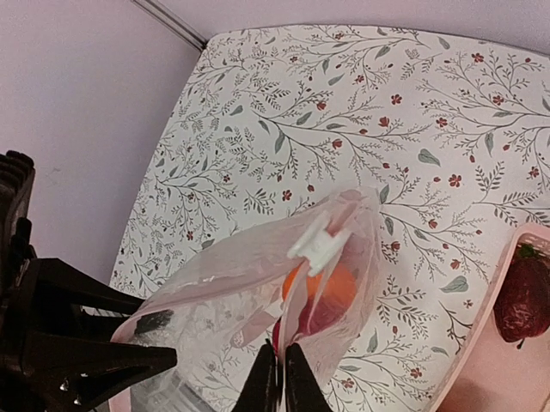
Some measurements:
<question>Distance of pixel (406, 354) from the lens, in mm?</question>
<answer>294 millimeters</answer>
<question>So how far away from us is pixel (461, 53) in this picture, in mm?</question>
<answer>327 millimeters</answer>
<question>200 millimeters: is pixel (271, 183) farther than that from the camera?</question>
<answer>yes</answer>
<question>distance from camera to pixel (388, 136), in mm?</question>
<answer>368 millimeters</answer>
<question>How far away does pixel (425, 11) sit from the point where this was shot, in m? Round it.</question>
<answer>0.34 meters</answer>
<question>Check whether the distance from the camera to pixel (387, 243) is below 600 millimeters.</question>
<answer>yes</answer>
